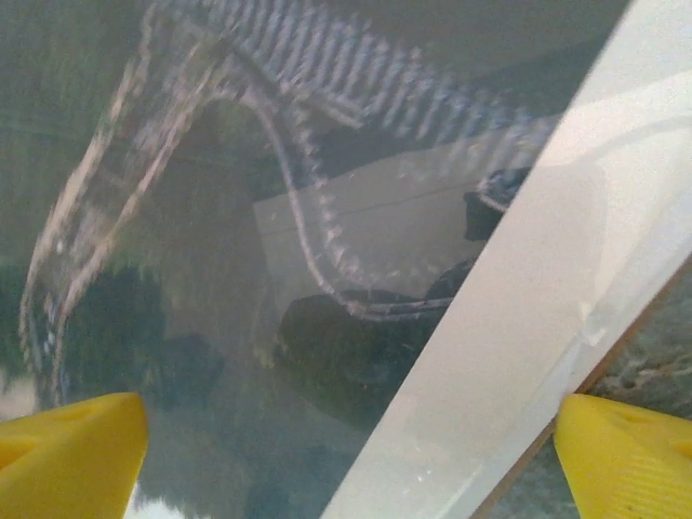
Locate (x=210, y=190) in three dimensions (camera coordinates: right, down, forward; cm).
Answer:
(-3.9, -1.8, 11.8)

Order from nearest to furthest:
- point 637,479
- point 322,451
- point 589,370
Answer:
point 637,479
point 589,370
point 322,451

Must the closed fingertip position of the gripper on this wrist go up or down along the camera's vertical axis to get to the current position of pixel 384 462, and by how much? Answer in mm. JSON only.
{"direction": "down", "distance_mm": 18}

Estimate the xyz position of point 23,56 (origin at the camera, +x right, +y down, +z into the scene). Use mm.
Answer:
(-109, -67, 140)

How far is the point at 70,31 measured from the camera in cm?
13.2

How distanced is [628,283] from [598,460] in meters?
0.035

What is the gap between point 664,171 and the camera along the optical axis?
82 millimetres

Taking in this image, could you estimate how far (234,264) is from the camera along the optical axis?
118mm

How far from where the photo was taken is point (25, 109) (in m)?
0.142

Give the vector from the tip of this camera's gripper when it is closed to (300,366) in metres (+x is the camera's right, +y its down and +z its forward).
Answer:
(-0.014, -0.006, 0.020)

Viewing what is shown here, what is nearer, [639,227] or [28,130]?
[639,227]

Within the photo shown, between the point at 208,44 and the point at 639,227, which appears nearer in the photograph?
the point at 639,227

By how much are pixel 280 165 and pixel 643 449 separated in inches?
3.78

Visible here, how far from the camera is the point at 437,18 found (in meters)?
0.094

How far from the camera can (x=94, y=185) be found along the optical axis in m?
0.133

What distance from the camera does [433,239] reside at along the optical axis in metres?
0.099

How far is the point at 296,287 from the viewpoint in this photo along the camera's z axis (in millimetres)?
112

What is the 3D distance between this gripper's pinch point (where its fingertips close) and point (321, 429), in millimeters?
24

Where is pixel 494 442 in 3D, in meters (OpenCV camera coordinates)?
(0.034, 0.044, 0.098)

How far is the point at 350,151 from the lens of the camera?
4.10 inches

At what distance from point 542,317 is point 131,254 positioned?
0.117 m

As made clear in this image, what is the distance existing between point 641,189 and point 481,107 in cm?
3.6

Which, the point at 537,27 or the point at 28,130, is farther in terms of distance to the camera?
the point at 28,130

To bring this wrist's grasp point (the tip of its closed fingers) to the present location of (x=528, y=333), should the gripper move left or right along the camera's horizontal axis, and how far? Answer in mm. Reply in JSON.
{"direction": "right", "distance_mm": 39}

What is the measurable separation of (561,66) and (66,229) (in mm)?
151

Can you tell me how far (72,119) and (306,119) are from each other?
0.083 m

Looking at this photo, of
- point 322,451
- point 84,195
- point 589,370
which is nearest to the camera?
point 589,370
